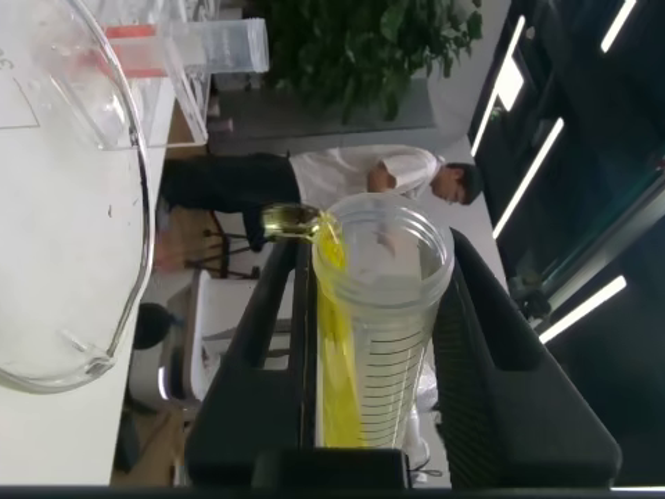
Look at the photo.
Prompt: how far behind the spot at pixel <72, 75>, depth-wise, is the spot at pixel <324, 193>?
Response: 1.86 m

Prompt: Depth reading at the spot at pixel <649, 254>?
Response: 3.76 m

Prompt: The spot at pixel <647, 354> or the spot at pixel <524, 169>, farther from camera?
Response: The spot at pixel <524, 169>

